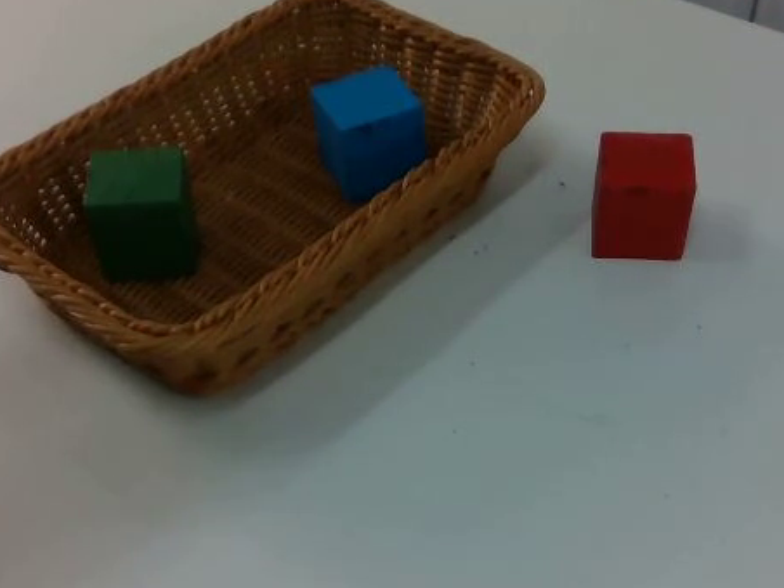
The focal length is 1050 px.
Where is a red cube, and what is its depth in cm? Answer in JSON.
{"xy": [644, 193], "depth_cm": 55.5}
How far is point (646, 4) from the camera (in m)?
0.77
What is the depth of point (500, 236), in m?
0.61
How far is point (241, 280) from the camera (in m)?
0.58
